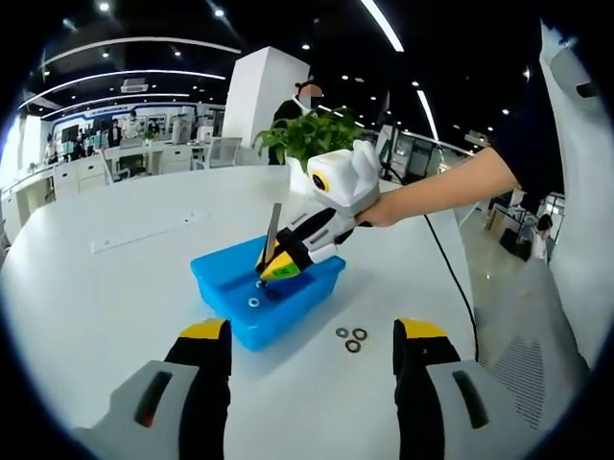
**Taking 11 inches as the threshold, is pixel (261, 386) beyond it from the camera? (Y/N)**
N

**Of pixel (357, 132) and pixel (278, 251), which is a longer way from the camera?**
pixel (357, 132)

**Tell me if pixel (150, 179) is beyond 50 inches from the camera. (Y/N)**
N

